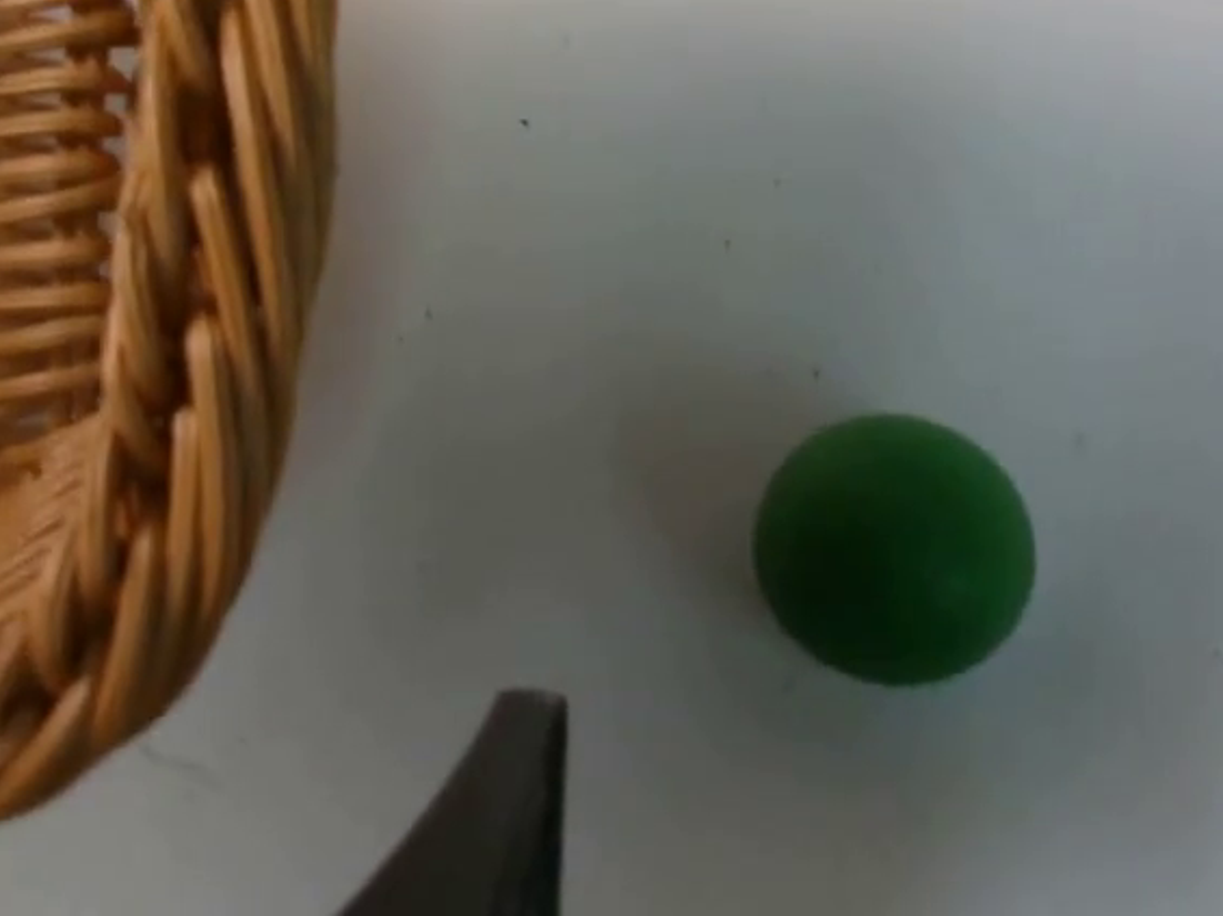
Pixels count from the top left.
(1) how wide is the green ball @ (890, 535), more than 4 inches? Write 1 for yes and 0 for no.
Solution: 0
